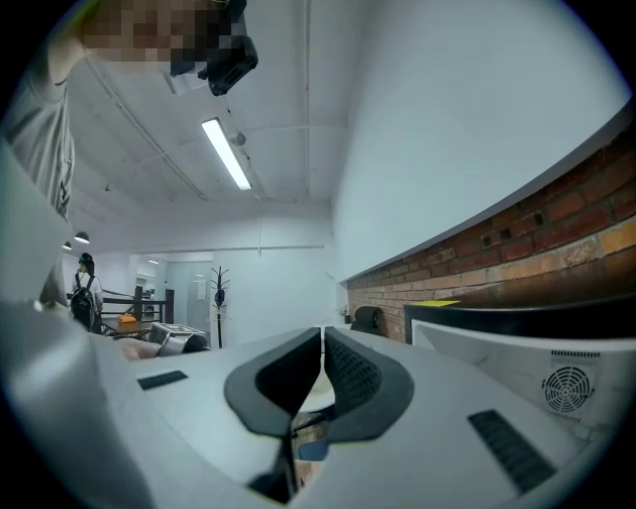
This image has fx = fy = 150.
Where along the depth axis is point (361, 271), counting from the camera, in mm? about 1326 mm
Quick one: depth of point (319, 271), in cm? about 275 cm
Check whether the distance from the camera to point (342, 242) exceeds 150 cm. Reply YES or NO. YES
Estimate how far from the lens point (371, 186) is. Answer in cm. about 102 cm
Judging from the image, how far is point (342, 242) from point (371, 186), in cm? about 114 cm
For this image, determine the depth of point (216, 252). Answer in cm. about 280 cm
